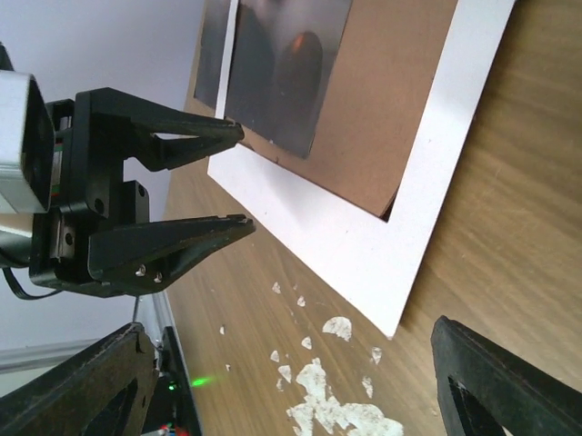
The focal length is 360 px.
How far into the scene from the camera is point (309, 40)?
237 mm

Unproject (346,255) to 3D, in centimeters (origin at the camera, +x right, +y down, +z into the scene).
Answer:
(3.0, 2.1, 20.2)

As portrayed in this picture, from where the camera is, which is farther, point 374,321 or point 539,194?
point 374,321

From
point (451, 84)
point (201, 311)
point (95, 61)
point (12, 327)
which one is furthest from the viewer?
point (12, 327)

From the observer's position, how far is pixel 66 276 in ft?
0.55

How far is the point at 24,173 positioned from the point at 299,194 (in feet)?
0.51

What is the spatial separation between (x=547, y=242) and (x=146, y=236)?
0.538ft

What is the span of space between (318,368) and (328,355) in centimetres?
1.5

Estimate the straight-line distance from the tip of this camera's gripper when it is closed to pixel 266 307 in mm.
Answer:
194

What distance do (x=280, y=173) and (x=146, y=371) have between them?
7.68 inches

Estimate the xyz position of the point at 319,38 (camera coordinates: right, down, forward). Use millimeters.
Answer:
(18, -117, 229)

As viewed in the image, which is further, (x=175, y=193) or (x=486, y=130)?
(x=175, y=193)

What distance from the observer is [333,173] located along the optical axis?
214 mm

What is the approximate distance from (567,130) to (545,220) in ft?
0.10

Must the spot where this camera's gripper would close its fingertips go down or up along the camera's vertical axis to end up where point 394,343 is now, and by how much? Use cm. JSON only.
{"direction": "down", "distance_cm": 2.9}

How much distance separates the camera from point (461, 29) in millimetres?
145

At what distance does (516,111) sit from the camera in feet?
0.43

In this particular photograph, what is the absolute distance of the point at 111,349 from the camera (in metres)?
0.07

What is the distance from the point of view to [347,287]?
0.20 metres

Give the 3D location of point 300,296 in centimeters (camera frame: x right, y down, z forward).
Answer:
(0.6, 5.3, 24.5)

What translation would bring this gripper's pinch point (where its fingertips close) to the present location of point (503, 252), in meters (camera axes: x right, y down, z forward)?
(0.079, -0.021, 0.037)

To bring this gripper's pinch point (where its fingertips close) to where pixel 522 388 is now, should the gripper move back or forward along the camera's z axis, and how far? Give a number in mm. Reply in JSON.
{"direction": "back", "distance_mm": 36}

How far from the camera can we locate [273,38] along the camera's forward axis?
0.28 meters

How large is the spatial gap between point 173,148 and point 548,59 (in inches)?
7.80

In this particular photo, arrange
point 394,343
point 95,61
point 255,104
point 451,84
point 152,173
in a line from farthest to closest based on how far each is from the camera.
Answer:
point 152,173
point 95,61
point 255,104
point 394,343
point 451,84

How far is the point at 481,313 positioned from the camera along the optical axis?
13.9cm

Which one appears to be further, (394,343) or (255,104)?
(255,104)
